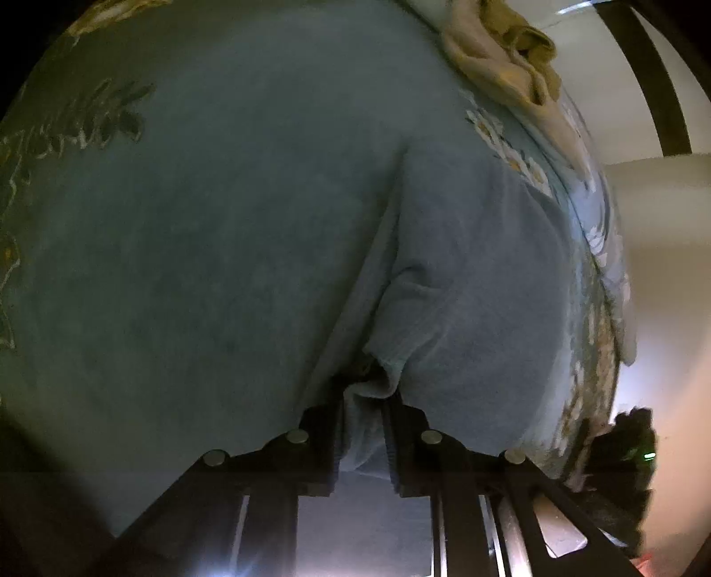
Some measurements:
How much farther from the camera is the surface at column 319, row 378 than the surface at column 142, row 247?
1.5 inches.
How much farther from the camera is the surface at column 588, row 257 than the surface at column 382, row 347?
11.2 inches.
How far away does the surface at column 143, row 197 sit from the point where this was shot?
3.3 inches.
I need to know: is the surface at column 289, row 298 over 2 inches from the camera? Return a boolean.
True
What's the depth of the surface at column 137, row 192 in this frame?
3.2 inches.
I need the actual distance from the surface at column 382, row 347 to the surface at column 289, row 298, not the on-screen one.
1.8 inches.
